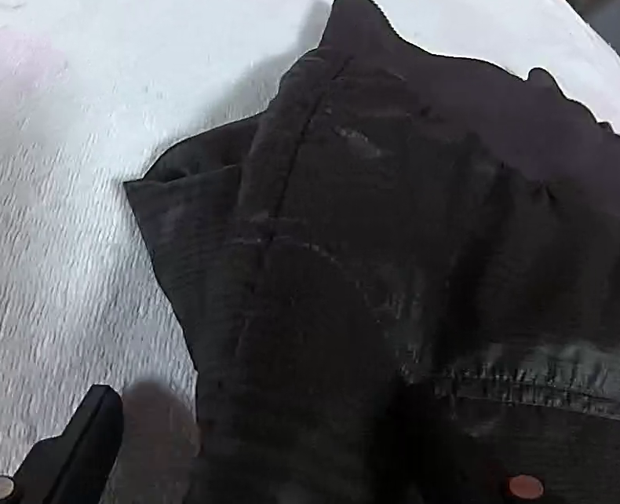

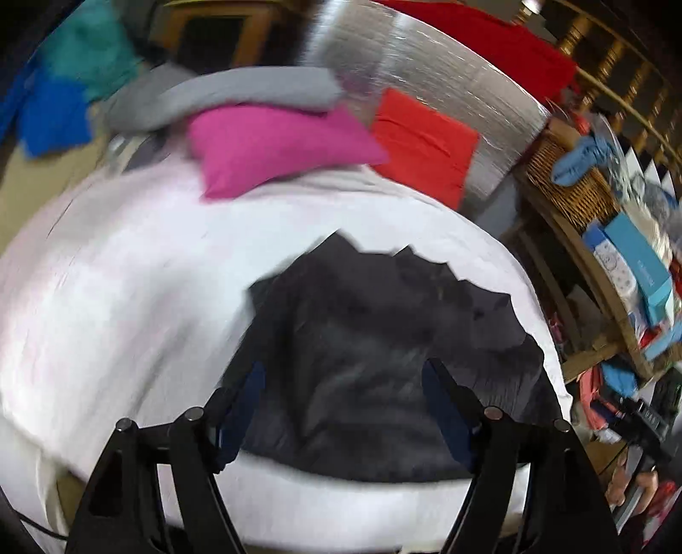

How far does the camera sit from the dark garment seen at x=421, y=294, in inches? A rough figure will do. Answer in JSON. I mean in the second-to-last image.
{"answer_in": 5}
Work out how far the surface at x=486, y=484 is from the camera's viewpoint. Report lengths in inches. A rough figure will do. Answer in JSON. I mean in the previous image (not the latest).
{"answer_in": 3}
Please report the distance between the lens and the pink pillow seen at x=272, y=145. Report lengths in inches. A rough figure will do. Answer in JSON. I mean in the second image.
{"answer_in": 15}
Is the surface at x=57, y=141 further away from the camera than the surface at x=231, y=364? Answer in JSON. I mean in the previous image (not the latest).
{"answer": true}
